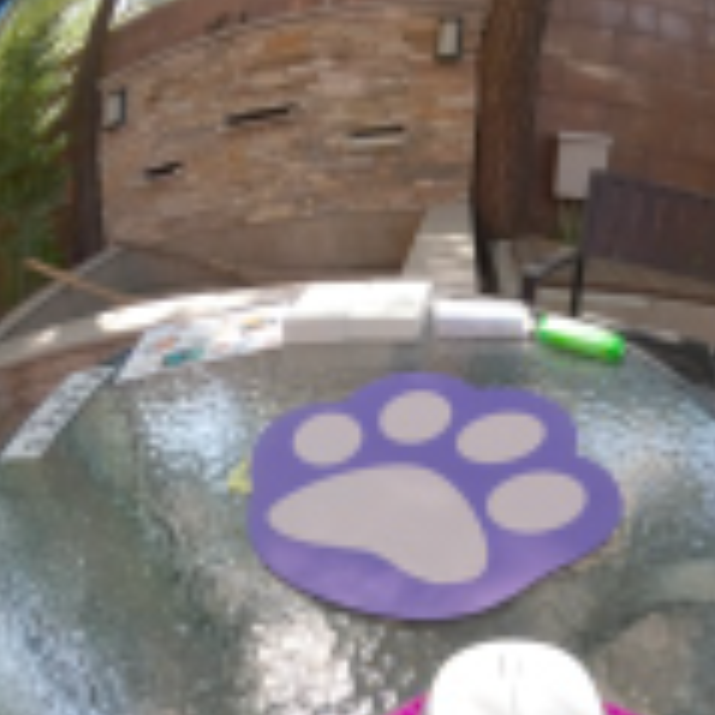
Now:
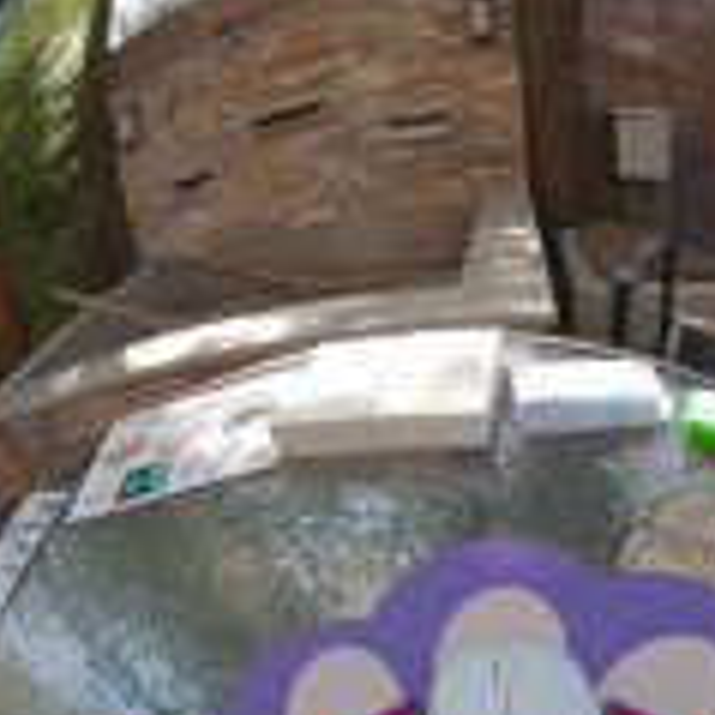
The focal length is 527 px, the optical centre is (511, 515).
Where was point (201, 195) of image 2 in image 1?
[171, 183]
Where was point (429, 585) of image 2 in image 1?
[379, 392]
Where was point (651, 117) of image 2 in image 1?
[592, 141]
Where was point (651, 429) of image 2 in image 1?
[519, 339]
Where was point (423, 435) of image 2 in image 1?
[378, 332]
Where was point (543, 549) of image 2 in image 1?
[444, 380]
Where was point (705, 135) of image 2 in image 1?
[641, 161]
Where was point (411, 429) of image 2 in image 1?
[371, 328]
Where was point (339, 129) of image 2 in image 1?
[305, 132]
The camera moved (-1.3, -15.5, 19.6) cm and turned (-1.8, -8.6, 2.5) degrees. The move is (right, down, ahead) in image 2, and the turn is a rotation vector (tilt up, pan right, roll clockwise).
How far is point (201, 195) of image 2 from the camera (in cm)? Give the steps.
Same point in image 1: (171, 183)
Lens distortion: too large to triangulate
Estimated depth: about 231.3 cm
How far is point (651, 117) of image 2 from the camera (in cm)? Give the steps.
Same point in image 1: (592, 141)
Lens distortion: too large to triangulate
Estimated depth: about 219.0 cm
